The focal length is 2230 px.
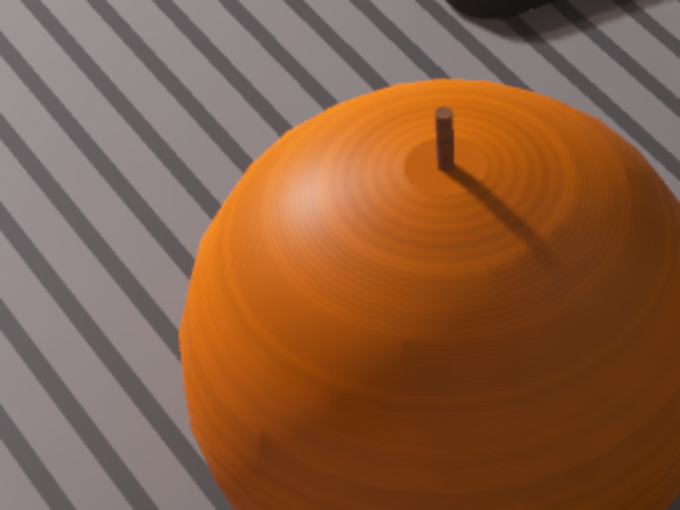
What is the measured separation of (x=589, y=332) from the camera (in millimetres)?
306

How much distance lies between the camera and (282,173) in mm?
325

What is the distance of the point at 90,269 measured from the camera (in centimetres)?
41.1

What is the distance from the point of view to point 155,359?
39.5 cm

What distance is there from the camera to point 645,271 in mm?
314
